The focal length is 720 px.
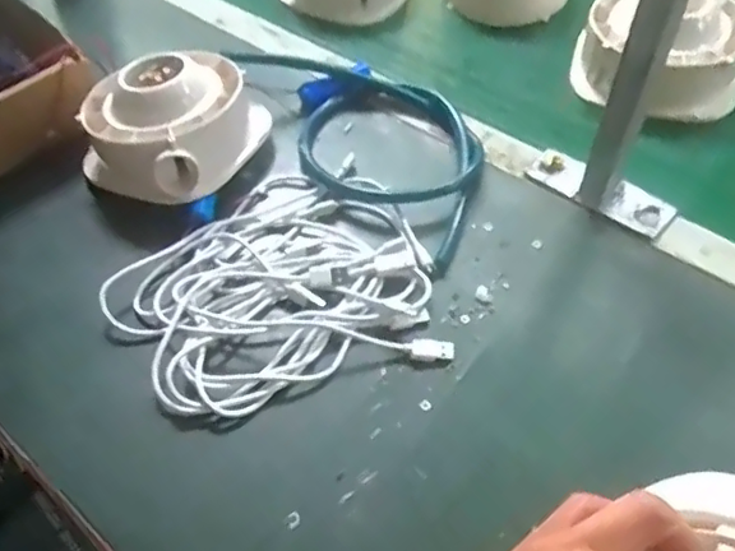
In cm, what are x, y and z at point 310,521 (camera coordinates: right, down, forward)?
(-3.3, 14.1, 40.9)

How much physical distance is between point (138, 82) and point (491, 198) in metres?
0.296

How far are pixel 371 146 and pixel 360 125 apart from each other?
0.101 ft

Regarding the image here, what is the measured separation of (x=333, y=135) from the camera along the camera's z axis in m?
0.621

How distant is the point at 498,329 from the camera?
1.618 feet

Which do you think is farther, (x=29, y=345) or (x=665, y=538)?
(x=29, y=345)

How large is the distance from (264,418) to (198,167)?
20.8cm

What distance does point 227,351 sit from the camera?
19.05 inches

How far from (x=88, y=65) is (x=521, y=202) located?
0.393m

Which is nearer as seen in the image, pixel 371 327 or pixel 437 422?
pixel 437 422

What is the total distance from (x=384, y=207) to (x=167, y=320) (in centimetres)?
18.6

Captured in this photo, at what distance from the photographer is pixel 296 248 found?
1.762ft

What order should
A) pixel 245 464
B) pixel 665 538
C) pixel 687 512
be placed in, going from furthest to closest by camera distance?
pixel 245 464 → pixel 687 512 → pixel 665 538

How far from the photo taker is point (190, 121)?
55.0 cm

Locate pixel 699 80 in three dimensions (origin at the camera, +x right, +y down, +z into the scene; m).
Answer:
(0.278, -0.163, 0.635)

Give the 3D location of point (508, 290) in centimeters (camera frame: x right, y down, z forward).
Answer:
(9.8, 1.0, 51.2)

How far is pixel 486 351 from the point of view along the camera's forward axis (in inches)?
18.92

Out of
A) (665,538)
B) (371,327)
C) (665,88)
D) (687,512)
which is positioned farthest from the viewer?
(665,88)

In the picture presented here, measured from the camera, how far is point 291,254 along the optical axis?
1.736 feet

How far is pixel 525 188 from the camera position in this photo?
1.881 ft

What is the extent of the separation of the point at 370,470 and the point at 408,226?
0.195 m

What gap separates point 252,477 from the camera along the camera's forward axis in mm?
425

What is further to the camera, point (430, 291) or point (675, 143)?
point (675, 143)
